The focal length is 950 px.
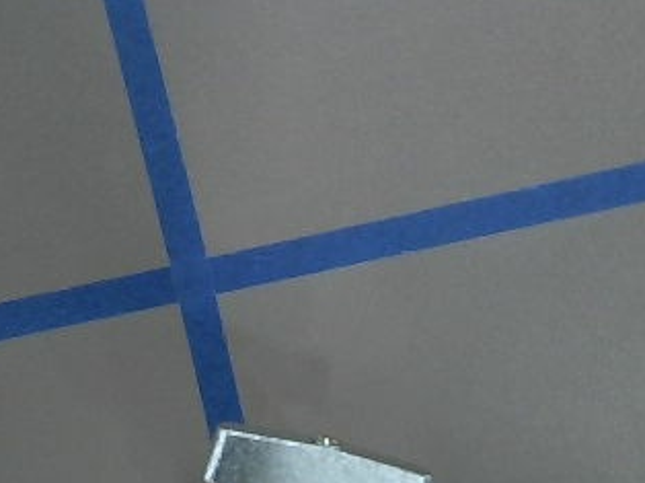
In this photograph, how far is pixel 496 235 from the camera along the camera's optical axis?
251mm

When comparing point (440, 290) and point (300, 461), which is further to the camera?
point (440, 290)

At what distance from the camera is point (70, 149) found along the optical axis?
0.242m

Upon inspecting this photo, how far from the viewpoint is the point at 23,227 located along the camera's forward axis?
0.244 meters

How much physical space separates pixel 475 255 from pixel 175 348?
8.2 cm

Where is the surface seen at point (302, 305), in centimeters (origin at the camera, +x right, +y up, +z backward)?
(-0.5, -1.7, -25.0)

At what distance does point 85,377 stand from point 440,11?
132mm

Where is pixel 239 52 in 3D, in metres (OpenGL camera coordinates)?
(-0.021, 0.048, -0.243)

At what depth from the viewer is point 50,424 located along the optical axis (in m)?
0.250

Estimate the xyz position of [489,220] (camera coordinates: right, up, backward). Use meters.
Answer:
(0.043, 0.005, -0.251)

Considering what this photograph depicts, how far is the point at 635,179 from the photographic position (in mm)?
252

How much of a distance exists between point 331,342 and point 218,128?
0.063m

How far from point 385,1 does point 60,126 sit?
8.9cm

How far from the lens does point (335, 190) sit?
248 mm

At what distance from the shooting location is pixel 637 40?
24.8 cm

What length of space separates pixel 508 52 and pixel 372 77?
34 millimetres

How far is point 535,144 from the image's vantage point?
0.250 meters

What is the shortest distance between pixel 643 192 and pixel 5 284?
16.7cm

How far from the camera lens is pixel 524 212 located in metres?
0.251

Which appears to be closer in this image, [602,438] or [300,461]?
[300,461]
